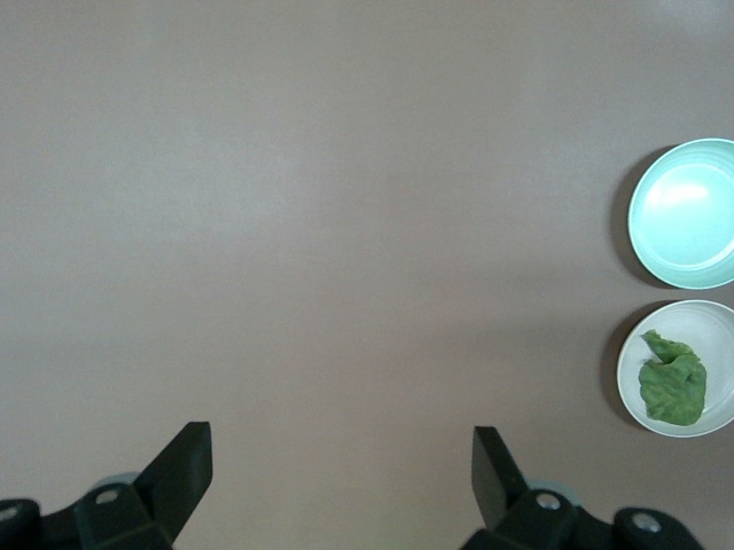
(1) What's the as-the-crow-flies distance from pixel (364, 87) to pixel (229, 501)? (in cm) Format: JSON
Solution: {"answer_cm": 62.7}
(2) Distance of pixel (592, 395) from the lens? (in cm) Format: JSON
Solution: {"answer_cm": 64.0}
(3) Report the depth value at pixel (229, 501). (in cm) Format: JSON
Solution: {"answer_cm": 66.3}
(4) I need the actual distance from pixel (270, 235) to pixel (592, 395), not the on-screen one. (in cm) Format: JSON
Solution: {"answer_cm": 51.5}
